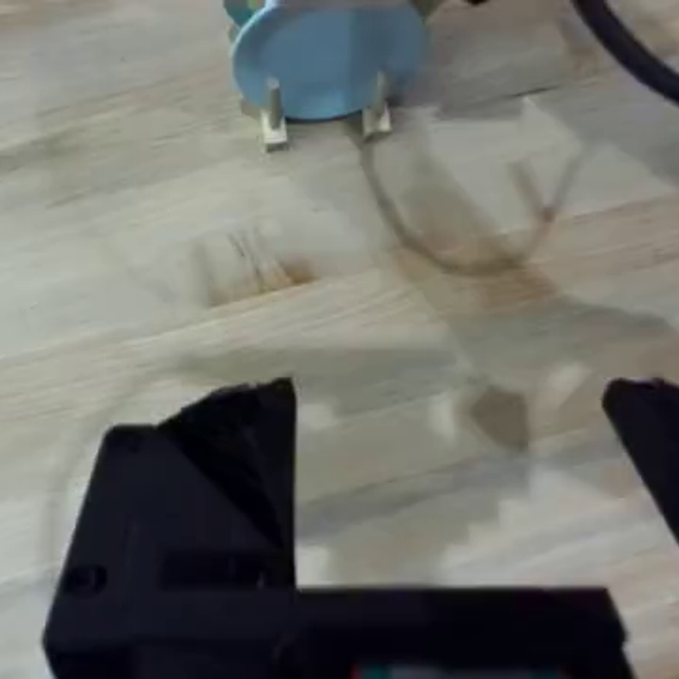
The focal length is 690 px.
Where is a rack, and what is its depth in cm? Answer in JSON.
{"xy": [325, 85], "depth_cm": 41.8}
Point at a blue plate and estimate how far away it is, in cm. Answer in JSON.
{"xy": [331, 44], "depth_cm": 38.1}
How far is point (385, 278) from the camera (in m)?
0.456
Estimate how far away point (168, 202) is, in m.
0.458
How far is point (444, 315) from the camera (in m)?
0.455
